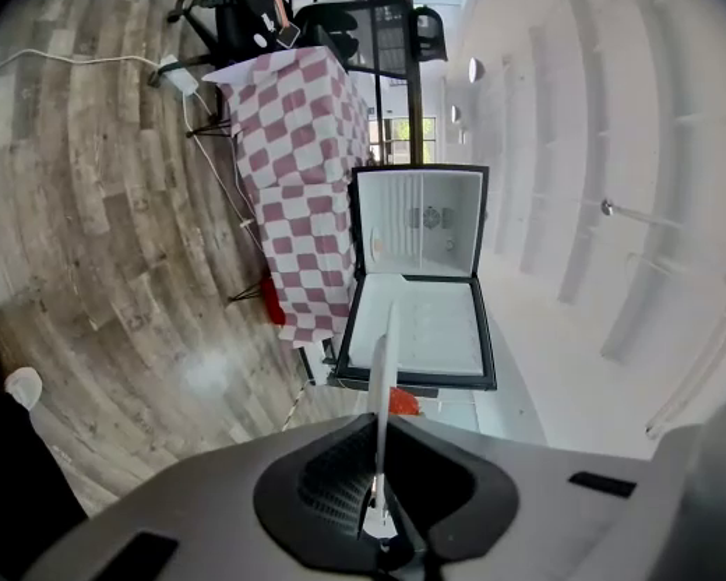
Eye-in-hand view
Find the distance between the point at (359, 422) and the camera. Answer in a sentence.
Answer: The camera's distance to the point at (359, 422) comes out to 3.5 inches.
Identify the one closer to the camera: the point at (226, 259) or the point at (352, 178). Answer in a sentence.
Answer: Looking at the point at (226, 259) and the point at (352, 178), what sits nearer the lens is the point at (352, 178).
How far off is the point at (337, 393) from whoever took this picture? Answer in a sentence.
Answer: Seen from the camera, the point at (337, 393) lies at a depth of 101.5 inches.
the point at (225, 416) or the point at (527, 236) nearer to camera
Answer in a sentence.
Answer: In the comparison between the point at (225, 416) and the point at (527, 236), the closer to the camera is the point at (225, 416).
What distance is the point at (359, 229) from the camera at? Answer in a sentence.
Answer: The camera sees the point at (359, 229) at a depth of 31.4 inches.
